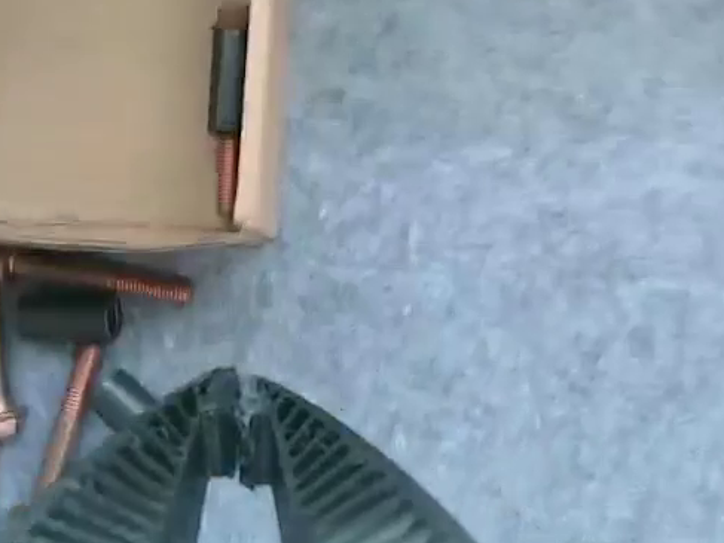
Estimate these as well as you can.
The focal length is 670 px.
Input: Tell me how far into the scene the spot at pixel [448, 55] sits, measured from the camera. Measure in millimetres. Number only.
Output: 259
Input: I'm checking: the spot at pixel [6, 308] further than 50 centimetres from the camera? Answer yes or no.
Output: no
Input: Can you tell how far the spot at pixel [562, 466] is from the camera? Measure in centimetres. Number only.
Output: 24.0
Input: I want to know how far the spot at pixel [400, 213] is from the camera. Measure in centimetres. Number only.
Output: 24.7
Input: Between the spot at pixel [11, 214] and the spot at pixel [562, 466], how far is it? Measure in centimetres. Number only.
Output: 22.8
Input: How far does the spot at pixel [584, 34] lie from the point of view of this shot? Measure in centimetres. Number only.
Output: 25.8
